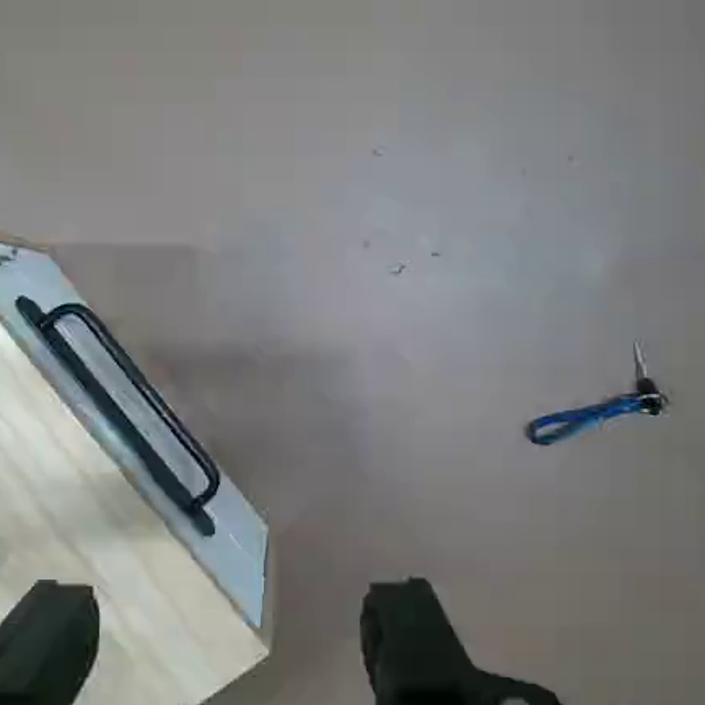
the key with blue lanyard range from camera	0.569 m
